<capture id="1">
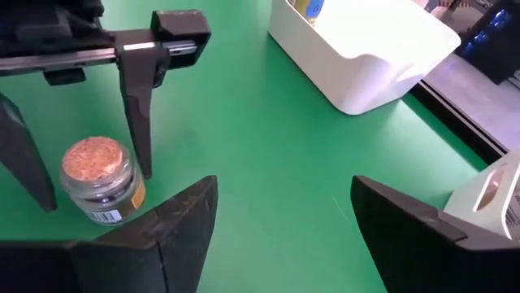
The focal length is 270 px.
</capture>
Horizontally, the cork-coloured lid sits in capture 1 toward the left.
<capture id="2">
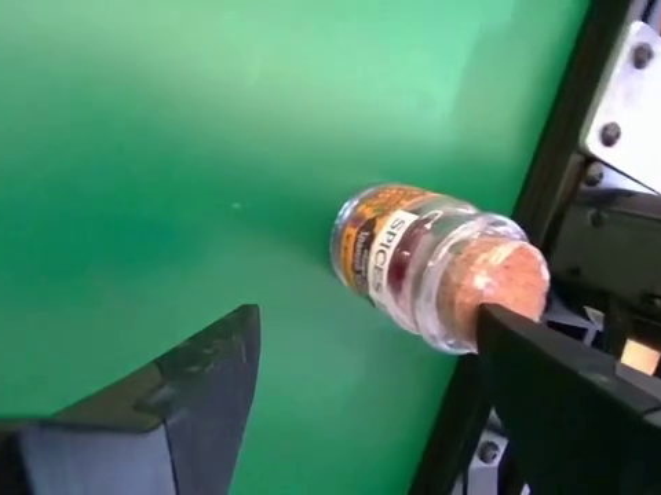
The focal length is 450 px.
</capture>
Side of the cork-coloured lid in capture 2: right.
